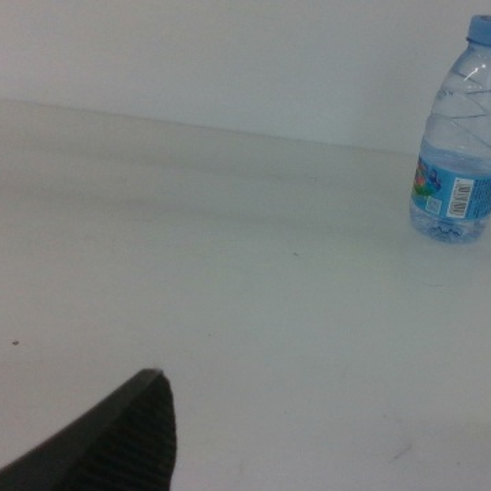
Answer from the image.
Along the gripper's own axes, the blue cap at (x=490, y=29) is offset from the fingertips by 10.2 centimeters to the right, 6.2 centimeters up and 34.6 centimeters forward.
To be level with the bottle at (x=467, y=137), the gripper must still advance 34.7 centimeters.
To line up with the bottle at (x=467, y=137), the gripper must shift right.
